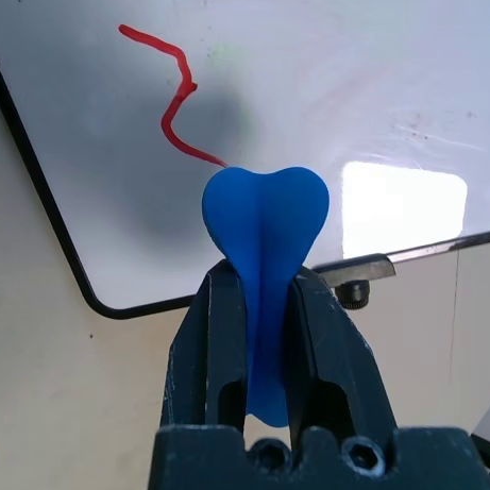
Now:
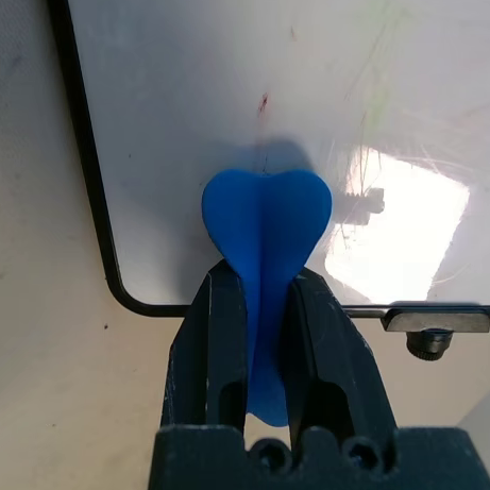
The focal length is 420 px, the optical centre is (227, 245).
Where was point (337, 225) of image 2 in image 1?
hidden
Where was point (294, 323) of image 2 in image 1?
on the gripper
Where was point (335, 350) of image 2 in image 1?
on the gripper
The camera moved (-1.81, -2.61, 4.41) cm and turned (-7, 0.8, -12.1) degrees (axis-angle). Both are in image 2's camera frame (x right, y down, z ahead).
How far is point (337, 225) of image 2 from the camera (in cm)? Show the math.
In image 1: hidden, so can't triangulate
Depth: about 12.8 cm
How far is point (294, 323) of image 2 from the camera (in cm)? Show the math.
In image 1: it moves with the camera, so can't triangulate
Depth: about 9.6 cm
